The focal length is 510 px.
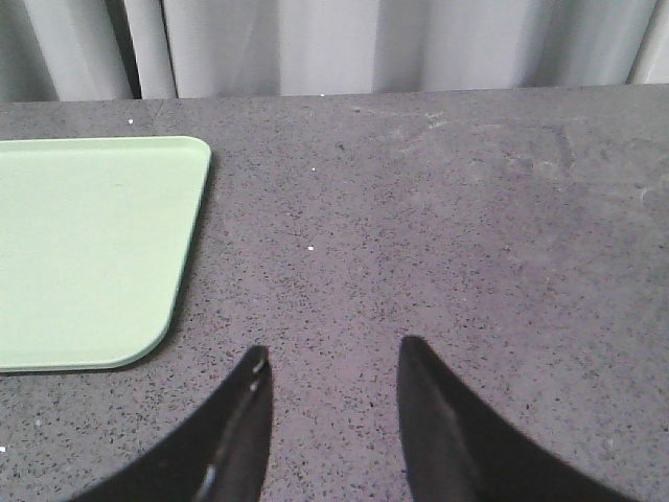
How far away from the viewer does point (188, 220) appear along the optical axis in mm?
436

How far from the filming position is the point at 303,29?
0.568 metres

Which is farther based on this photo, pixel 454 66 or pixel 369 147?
pixel 454 66

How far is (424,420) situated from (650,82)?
2.175 feet

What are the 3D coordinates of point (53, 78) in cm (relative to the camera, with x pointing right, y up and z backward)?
(-32.5, 18.7, -60.8)

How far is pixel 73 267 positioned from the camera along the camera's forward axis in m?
0.396

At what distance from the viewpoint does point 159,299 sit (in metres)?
0.372

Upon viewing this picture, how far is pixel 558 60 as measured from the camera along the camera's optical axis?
61.2 centimetres

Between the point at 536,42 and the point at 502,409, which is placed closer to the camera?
the point at 502,409

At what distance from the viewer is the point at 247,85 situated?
61.3 cm

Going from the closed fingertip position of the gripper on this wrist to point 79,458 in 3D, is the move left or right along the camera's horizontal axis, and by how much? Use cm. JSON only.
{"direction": "left", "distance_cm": 14.5}

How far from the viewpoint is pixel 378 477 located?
283 mm

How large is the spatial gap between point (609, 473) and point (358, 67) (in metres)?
0.465

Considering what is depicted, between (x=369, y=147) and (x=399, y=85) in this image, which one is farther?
(x=399, y=85)

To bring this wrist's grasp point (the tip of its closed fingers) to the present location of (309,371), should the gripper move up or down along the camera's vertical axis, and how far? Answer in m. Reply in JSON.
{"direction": "down", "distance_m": 0.054}

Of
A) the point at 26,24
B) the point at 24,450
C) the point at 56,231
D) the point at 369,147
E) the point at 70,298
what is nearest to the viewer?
the point at 24,450

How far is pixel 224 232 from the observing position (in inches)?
16.94

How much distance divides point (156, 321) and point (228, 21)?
356mm

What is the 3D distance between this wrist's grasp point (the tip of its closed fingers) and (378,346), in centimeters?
23.4

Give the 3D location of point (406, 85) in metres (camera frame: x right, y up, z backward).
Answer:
(0.089, 0.183, -0.616)

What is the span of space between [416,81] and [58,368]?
480mm

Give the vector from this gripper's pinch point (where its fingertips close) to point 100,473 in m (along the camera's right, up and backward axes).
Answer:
(-0.131, -0.098, -0.171)

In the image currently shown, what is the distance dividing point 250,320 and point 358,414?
0.335ft

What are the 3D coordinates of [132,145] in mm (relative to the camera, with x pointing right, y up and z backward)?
(-199, 93, -517)

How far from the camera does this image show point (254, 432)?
87 millimetres

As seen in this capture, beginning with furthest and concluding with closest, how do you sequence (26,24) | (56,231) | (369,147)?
(26,24)
(369,147)
(56,231)

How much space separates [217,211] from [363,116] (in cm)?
21.0
